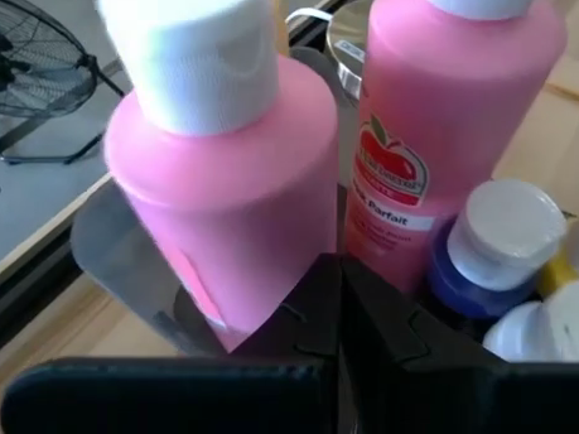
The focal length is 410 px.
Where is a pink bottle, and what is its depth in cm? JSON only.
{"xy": [466, 44], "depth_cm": 9.4}
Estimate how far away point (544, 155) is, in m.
0.26
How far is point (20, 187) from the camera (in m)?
1.35
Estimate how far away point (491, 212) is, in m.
0.11
